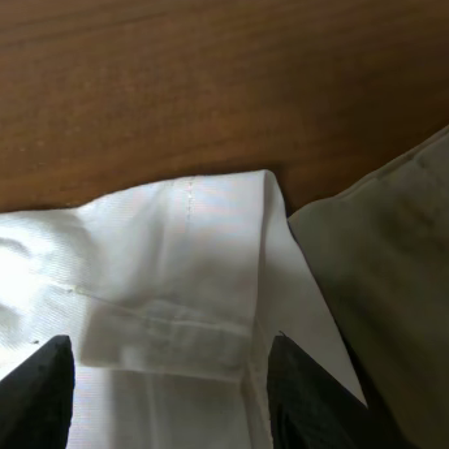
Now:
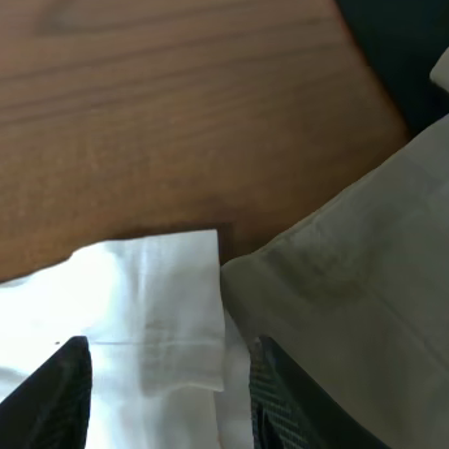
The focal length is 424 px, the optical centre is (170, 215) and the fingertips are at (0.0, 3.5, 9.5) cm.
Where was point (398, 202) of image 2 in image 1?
out of view
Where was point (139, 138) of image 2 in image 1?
[186, 58]
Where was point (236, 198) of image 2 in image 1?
[308, 128]
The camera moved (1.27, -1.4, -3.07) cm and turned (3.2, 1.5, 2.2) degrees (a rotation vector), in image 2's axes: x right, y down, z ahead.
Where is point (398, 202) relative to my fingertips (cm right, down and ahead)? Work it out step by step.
Match in image 1: out of view, so can't triangulate
Estimated depth ≈ 14.0 cm
Right of the camera = (x - centre x) · depth / focal length = (398 - 170) · 14.0 / 424 = 7.5 cm
Down from the camera = (y - centre y) · depth / focal length = (202 - 215) · 14.0 / 424 = -0.4 cm
From the fingertips = (right, down, depth) - fingertips = (7.5, -0.4, 14.0) - (0.0, 3.5, 9.5) = (7.5, -3.9, 4.5) cm
If I closed now, would that point be between the fingertips? no
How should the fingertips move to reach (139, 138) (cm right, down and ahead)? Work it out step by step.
Match in image 1: (186, 58)
Lens distortion: small
Corrected for the turn = (186, 58) rotated by (-3.2, -1.5, -2.2) degrees = (169, 84)
Parallax in y = 84 - 138 = -54 px
Pixels from centre = 84 - 215 = -131 px
Depth = (focal length · move down - pixels from centre · move ahead) / parallax = (424 · (-1.4) - (-131) · (-3.07)) / (-54) = (-593.6 - 402.17) / (-54) = -995.77 / (-54) = 18.4 cm
Right of the camera = (x - centre x) · depth / focal length = (139 - 170) · 18.4 / 424 = -1.3 cm
Down from the camera = (y - centre y) · depth / focal length = (138 - 215) · 18.4 / 424 = -3.3 cm
From the fingertips = (right, down, depth) - fingertips = (-1.3, -3.3, 18.4) - (0.0, 3.5, 9.5) = (-1.3, -6.8, 8.9) cm
If I closed now, would that point be between the fingertips? no
